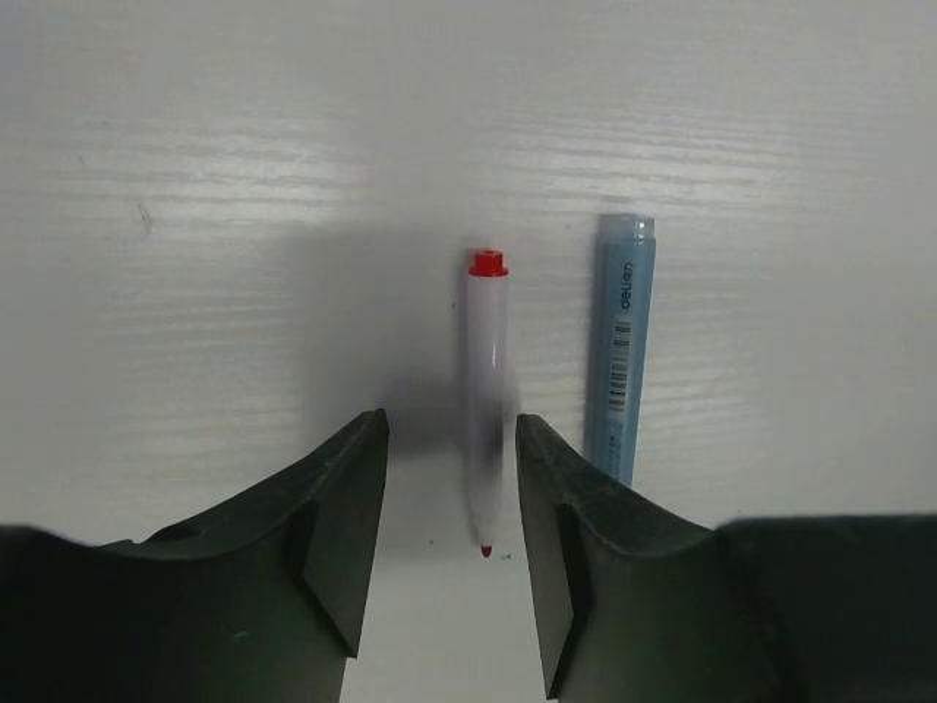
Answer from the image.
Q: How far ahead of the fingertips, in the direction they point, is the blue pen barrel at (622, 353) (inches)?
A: 0.4
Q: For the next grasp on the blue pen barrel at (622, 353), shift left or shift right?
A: right
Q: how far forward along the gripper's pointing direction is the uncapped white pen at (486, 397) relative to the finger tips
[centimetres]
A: 0.5
